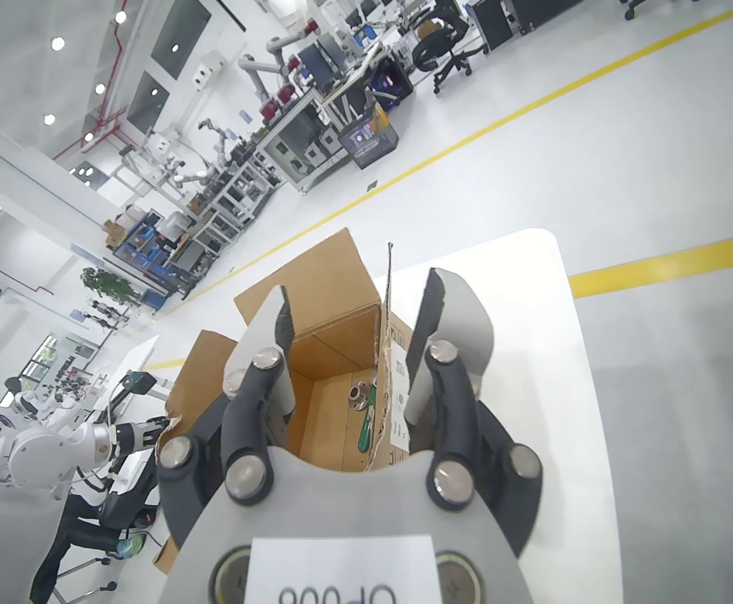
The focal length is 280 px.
Euclidean distance the fitting at (358, 397) to the box at (319, 354) (metres): 0.11
distance between the point at (72, 191) and the point at (91, 450) (metres): 6.54
deeper object, the fitting at (358, 397) vs the point at (370, 38): point at (370, 38)
